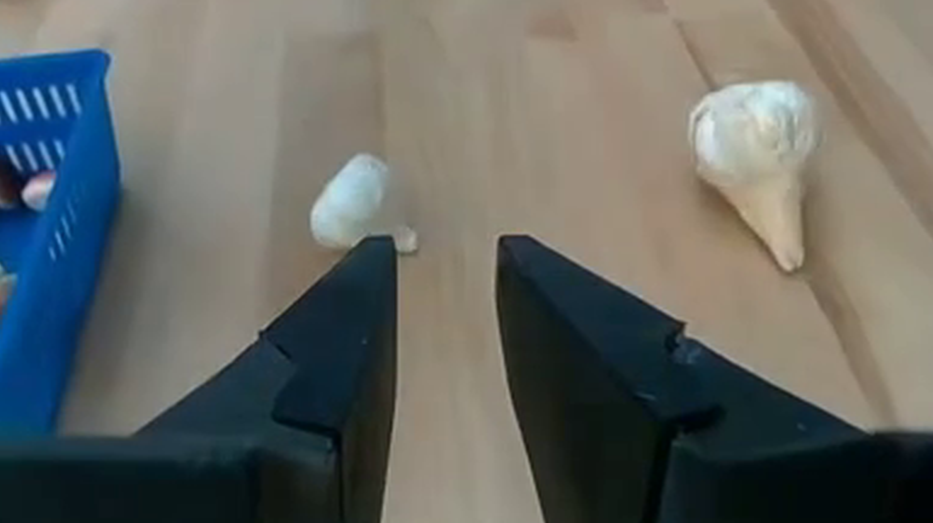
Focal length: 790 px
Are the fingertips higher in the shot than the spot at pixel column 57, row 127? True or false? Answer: false
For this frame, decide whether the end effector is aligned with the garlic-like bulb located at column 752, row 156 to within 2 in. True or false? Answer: false
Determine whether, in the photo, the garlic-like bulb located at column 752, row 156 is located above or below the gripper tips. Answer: above
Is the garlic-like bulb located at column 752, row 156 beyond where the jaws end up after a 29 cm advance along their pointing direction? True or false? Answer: false
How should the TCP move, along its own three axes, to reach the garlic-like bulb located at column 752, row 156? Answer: 4.6 in right; 1.5 in down; 6.0 in forward
